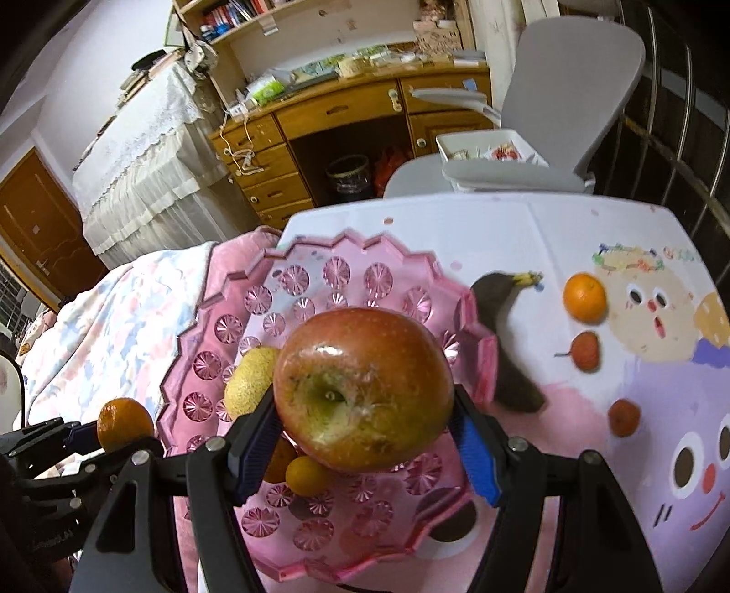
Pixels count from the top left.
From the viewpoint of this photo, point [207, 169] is 105.4 cm away.
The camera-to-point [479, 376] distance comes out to 15.1 cm.
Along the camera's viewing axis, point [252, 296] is 26.6 cm out.
